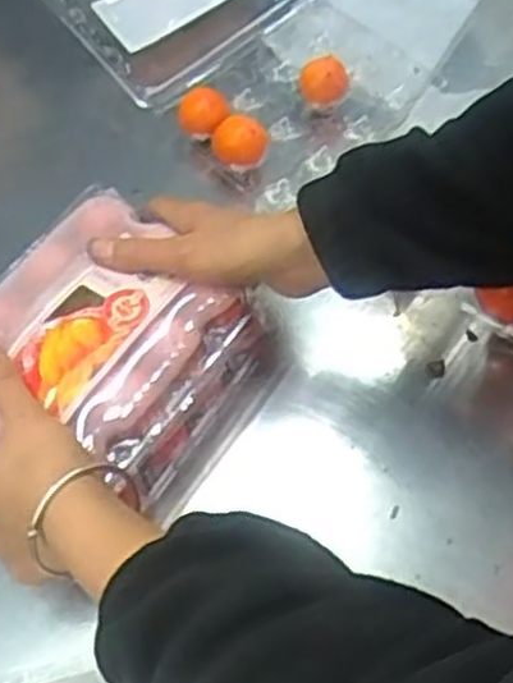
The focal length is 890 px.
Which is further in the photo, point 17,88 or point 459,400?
point 17,88

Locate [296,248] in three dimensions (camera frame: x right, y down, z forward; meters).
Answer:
(0.024, -0.055, 0.524)

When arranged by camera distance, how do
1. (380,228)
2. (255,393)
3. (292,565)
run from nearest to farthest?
1. (292,565)
2. (380,228)
3. (255,393)

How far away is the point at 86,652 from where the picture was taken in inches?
21.33

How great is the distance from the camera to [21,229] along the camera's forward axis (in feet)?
2.48

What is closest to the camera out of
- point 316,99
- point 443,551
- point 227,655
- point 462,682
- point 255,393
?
point 462,682

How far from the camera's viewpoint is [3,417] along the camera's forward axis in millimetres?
510

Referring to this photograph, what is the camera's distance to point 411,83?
763mm

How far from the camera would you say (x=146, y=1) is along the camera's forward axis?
2.588ft

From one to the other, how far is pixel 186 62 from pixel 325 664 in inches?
23.98

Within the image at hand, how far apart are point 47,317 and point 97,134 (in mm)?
290

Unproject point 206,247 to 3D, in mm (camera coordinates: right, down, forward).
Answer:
(-30, -57, 542)

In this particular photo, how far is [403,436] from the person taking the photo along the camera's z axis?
614 mm

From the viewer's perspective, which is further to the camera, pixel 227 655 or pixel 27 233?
pixel 27 233

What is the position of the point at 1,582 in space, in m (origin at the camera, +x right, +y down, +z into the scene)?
(-0.159, 0.151, 0.574)

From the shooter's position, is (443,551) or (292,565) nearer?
(292,565)

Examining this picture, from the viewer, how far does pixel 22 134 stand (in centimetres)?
80.1

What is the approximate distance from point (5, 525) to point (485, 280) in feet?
0.99

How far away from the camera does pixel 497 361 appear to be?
2.165 ft

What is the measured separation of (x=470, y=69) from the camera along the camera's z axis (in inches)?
31.31

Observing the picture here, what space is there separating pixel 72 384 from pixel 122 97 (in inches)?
14.83

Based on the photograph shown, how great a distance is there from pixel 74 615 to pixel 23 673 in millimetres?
42

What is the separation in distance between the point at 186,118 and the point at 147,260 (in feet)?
0.73
